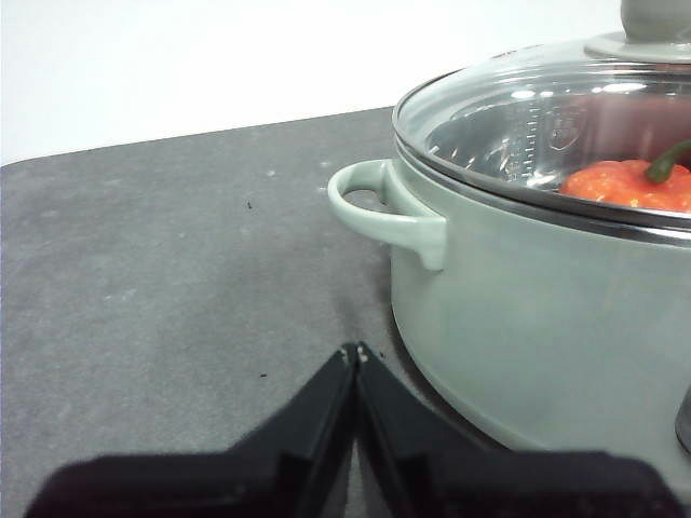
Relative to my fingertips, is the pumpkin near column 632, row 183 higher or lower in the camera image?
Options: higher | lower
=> higher
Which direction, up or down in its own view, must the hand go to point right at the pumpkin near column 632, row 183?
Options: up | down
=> up
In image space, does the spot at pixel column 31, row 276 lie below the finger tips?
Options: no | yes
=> no
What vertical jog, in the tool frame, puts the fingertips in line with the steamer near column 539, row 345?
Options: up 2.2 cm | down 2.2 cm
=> down 2.2 cm
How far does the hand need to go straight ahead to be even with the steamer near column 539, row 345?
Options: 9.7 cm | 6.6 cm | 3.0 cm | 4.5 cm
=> 4.5 cm
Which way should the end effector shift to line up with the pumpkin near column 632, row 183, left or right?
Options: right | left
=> right
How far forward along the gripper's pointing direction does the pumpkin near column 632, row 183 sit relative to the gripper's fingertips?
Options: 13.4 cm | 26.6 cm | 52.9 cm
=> 13.4 cm
